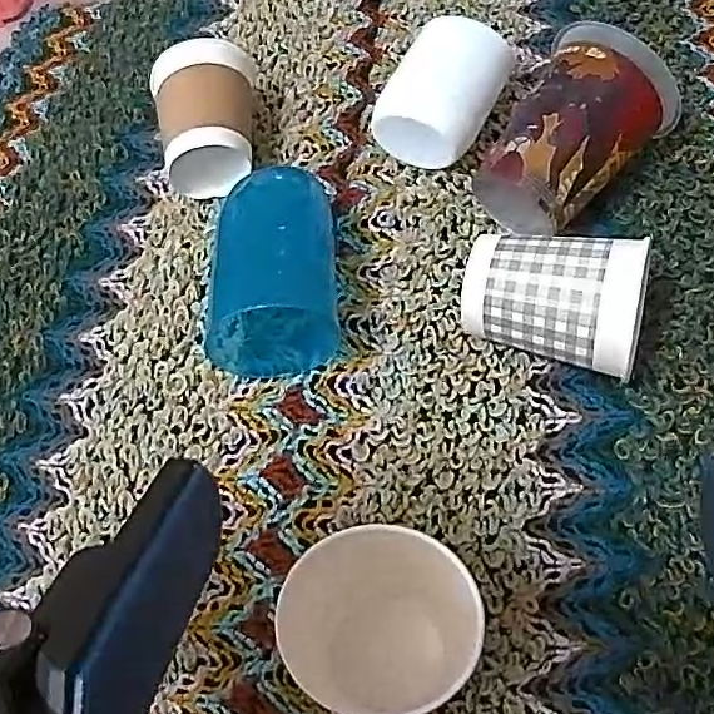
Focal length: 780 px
Which way should the red patterned cup at [573, 137] slide to reach the farther side edge of the photo, left or right?
left

Turn the picture upside down. Is the brown-sleeved cup at [203, 118] now to the right or left of the red patterned cup at [573, 137]?
right

If a sheet slid horizontally across the camera's lens and covered the checked cup at [556, 306] before the brown-sleeved cup at [203, 118], which side did it come in from, left or right?
right

Taking the top-left corner as the origin, which would have the maximum y pixel coordinate, the blue cup at [272, 274] or the red patterned cup at [573, 137]?
the blue cup

With the origin at the blue cup at [272, 274] and x increasing to the right in the image, is the checked cup at [556, 306]'s x coordinate positive or negative?
positive

